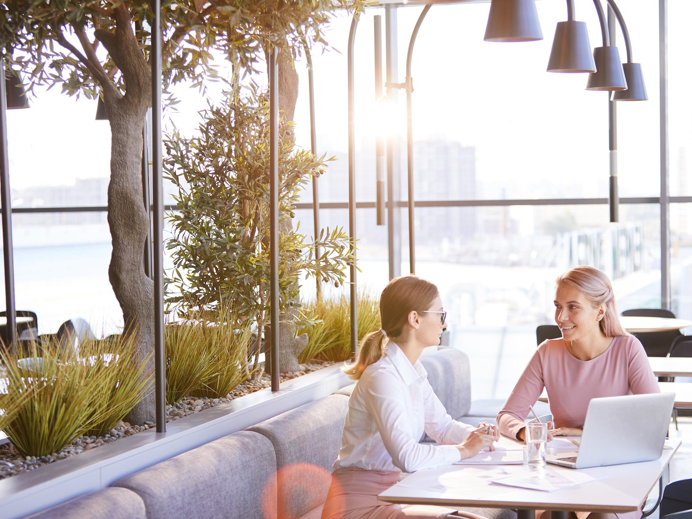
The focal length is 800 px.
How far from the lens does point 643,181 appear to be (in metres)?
7.93

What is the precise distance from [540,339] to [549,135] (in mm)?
2734

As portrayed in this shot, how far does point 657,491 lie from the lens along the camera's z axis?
4803 mm

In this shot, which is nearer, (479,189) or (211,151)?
(211,151)

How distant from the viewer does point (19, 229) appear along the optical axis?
10.2 meters

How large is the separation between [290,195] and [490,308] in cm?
447

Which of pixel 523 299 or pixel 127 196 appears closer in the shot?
pixel 127 196

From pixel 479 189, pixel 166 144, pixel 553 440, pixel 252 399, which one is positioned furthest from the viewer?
pixel 479 189

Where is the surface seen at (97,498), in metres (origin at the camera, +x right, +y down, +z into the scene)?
(-0.72, 0.69, 2.33)

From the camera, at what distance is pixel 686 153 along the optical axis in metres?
7.81

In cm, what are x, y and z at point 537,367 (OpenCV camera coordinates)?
(84, 47, 349)

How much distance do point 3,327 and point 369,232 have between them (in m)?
3.93

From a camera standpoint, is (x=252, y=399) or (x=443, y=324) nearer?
(x=443, y=324)

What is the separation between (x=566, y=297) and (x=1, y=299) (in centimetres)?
831

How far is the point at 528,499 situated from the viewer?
224 centimetres

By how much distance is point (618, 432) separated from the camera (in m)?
2.56

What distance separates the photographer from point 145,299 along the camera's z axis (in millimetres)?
3426

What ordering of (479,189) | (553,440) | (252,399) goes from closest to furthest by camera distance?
1. (553,440)
2. (252,399)
3. (479,189)

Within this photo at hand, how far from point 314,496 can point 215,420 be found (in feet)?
1.96

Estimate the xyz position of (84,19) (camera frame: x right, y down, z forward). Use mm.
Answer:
(-1043, -958, 3232)

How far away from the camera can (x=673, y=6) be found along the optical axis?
25.5 feet

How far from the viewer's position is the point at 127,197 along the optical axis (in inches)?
131

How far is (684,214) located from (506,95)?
2156 mm
